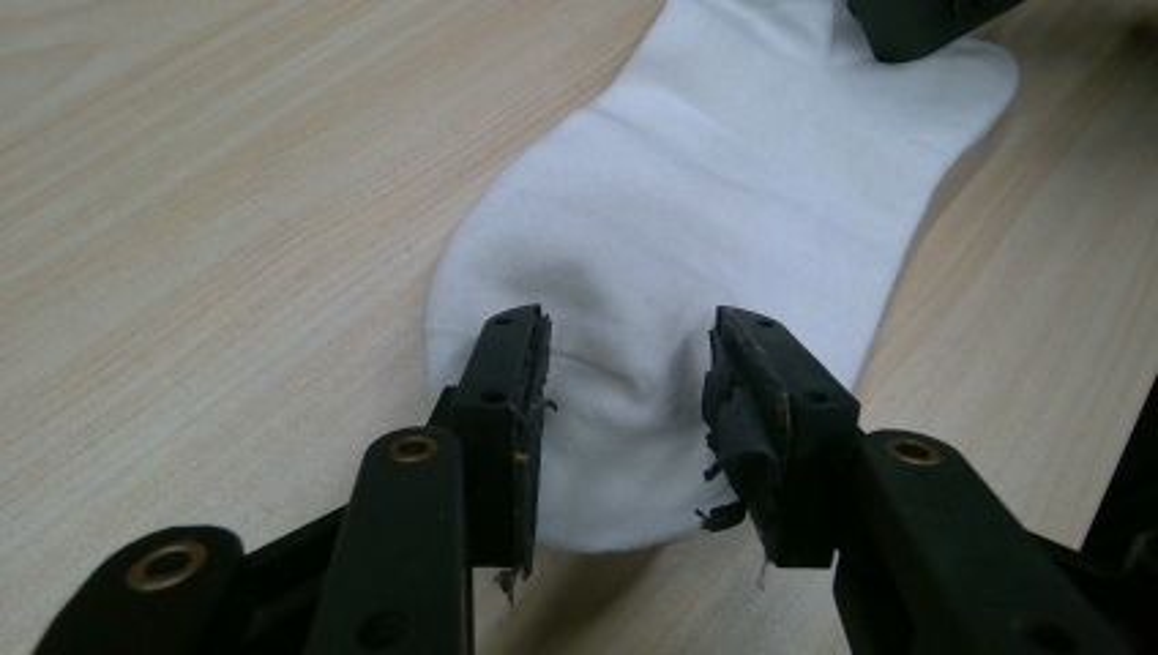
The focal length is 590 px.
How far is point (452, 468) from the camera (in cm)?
6.3
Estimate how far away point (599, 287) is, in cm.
10.2
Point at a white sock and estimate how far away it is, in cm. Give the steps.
Position in the image: (730, 184)
Opposite edges: (580, 109), (855, 375)
Span in the image = √((855 - 580)² + (375 - 109)²) = 383 px
Actual span ≈ 8.8 cm
Distance from the camera = focal length × actual span / span in the image = 590 × 8.8 / 383 = 13.6 cm
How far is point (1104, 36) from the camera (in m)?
0.195
